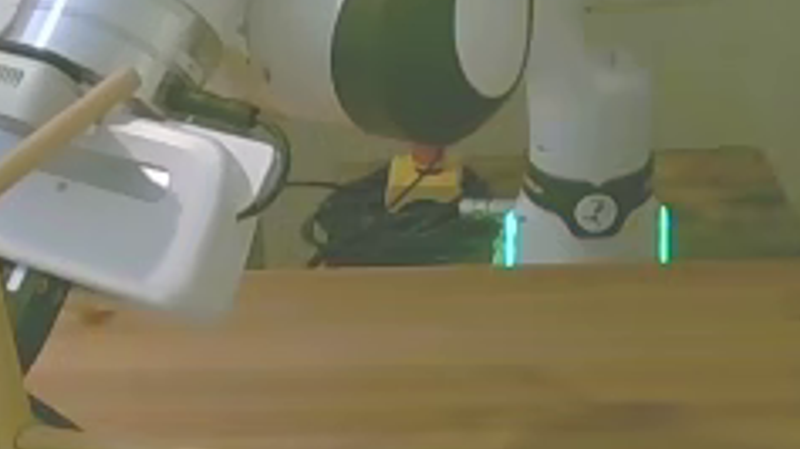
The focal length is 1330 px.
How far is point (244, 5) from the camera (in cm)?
62.6
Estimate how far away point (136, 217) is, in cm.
52.8
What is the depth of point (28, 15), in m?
0.549
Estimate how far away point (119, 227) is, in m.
0.529
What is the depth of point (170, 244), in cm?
51.8
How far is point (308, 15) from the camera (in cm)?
61.5
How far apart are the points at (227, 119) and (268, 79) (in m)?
0.092
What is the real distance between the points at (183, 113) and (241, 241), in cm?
6.4
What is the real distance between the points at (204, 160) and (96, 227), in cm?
5.2
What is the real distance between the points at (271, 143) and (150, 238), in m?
0.062
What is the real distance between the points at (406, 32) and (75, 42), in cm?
14.9
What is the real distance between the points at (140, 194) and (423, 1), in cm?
16.6
